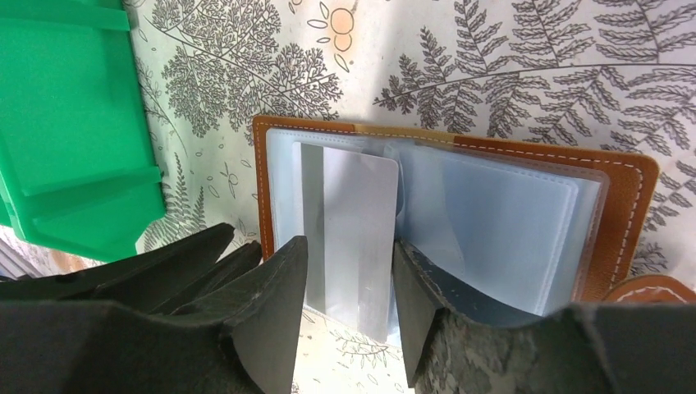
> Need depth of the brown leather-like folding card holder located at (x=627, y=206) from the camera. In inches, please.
~4.3 inches
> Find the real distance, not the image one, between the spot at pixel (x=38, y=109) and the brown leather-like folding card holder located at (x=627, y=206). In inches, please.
~9.6 inches
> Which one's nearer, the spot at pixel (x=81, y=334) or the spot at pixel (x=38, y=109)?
The spot at pixel (x=81, y=334)
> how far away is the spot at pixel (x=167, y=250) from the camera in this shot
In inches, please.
~7.0 inches
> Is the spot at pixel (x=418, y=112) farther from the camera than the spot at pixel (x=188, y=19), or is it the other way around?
The spot at pixel (x=188, y=19)
